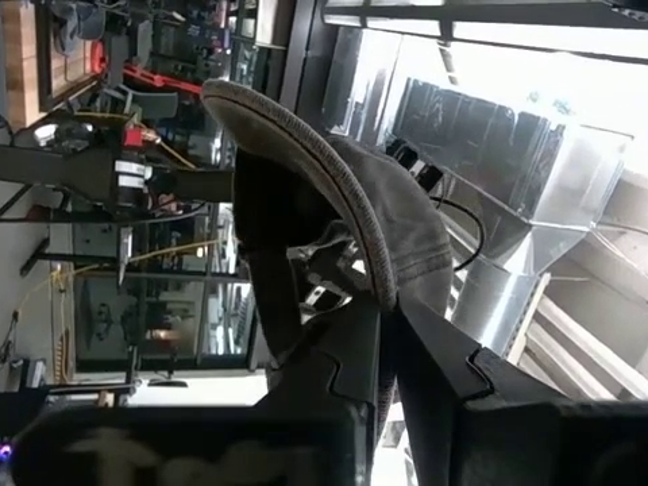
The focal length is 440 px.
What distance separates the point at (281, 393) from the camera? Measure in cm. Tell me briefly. The camera is 6 centimetres from the point at (281, 393).
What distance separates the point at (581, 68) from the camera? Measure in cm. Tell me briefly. The camera is 158 centimetres from the point at (581, 68).
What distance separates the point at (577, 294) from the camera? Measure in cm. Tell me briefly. The camera is 205 centimetres from the point at (577, 294).
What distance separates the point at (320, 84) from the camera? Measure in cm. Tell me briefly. The camera is 459 centimetres from the point at (320, 84).
